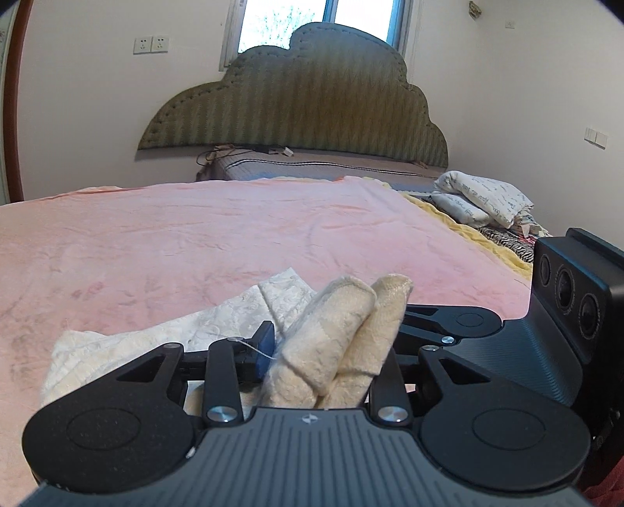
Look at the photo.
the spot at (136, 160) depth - 1247 mm.
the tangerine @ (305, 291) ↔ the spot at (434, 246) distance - No tangerine in this image.
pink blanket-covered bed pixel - (234, 234)
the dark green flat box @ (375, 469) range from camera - Can't see any dark green flat box.
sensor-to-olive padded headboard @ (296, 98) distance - 1413 mm.
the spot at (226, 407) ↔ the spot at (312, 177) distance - 1110 mm.
